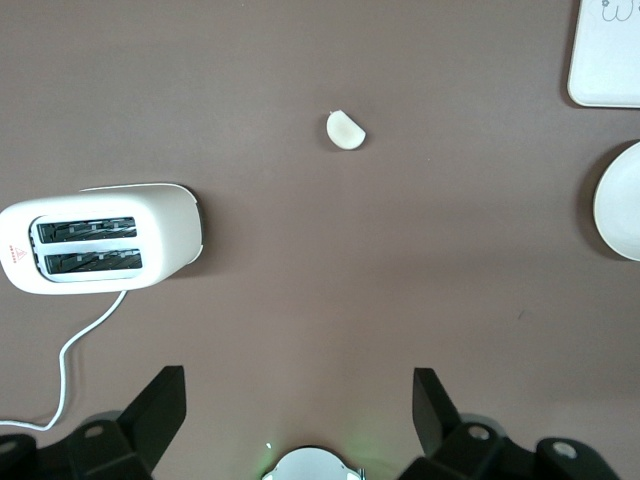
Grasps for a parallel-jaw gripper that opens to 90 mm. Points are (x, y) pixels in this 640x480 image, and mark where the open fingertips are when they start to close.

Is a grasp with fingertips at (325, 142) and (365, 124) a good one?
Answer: Yes

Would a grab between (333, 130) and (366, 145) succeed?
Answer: No

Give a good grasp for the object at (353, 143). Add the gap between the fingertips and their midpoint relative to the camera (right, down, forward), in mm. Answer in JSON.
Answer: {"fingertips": [[329, 147], [356, 117]], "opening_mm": 61, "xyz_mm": [31, -173, 601]}

